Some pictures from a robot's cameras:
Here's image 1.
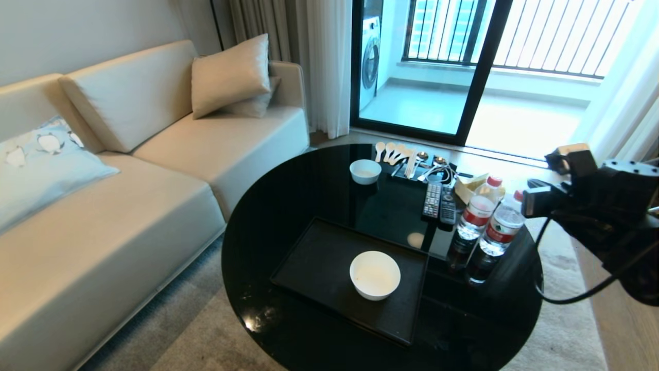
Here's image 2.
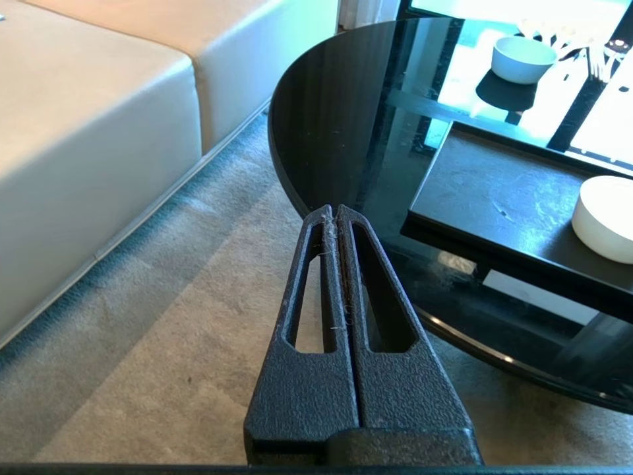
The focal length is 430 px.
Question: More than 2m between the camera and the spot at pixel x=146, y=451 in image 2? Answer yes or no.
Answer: No

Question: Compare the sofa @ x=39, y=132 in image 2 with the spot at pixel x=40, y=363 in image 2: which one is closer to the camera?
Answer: The sofa @ x=39, y=132 in image 2

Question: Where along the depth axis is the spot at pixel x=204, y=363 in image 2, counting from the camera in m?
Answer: ~0.841m

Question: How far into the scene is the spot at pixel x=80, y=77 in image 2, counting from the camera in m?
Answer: ~0.749m

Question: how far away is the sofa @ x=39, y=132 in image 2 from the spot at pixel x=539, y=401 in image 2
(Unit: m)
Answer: ~0.998m

